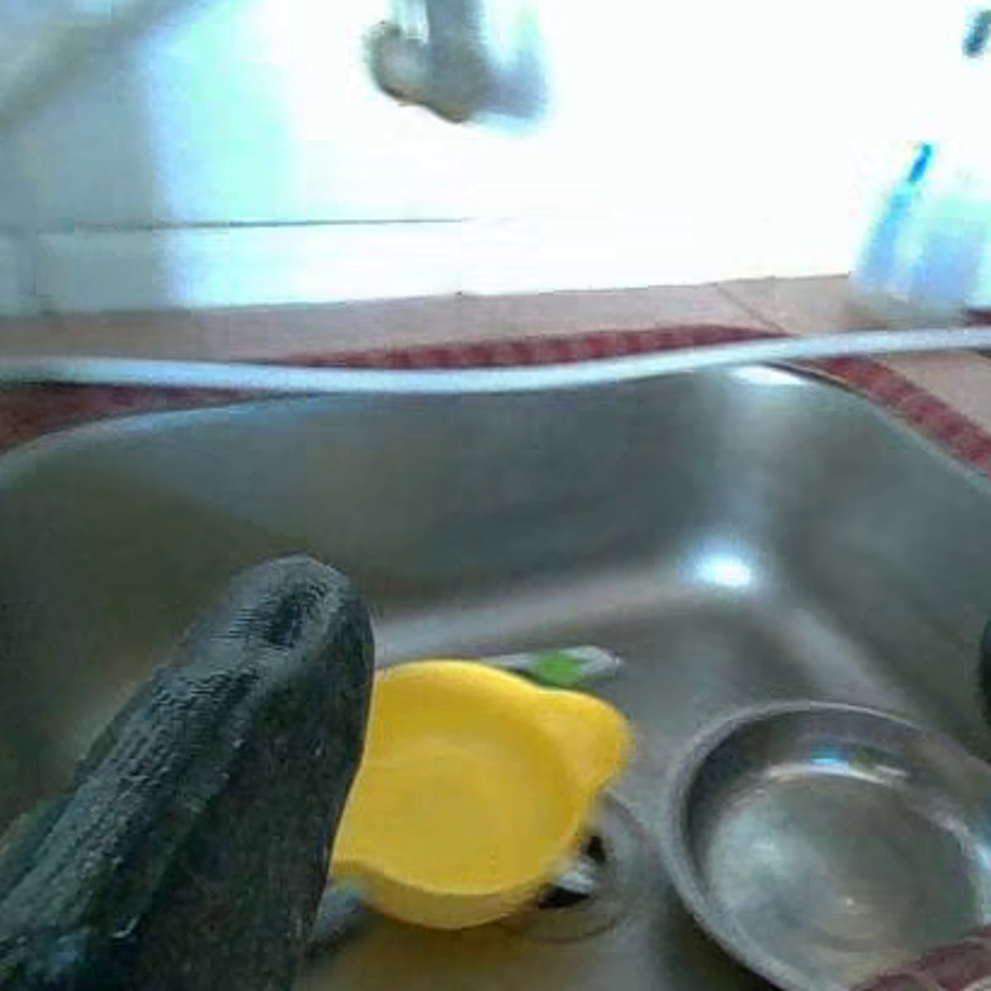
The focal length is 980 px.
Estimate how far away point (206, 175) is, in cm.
41.6
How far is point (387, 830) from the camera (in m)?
0.360
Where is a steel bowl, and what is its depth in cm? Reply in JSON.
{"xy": [856, 837], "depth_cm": 43.4}
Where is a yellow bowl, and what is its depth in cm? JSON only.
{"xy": [458, 789], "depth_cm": 37.7}
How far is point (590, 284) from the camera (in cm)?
52.8
